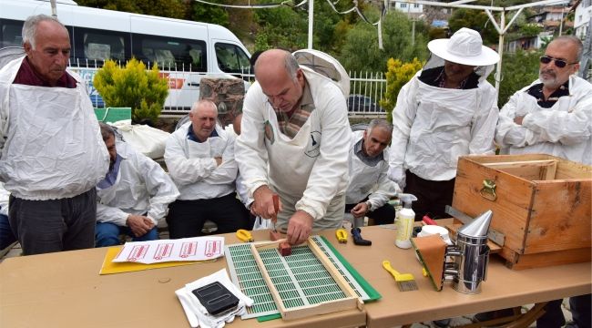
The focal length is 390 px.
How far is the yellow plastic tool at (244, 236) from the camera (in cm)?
192.0
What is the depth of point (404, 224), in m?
1.835
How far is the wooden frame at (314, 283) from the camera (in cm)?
133.9
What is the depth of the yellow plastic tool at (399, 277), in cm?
150.8
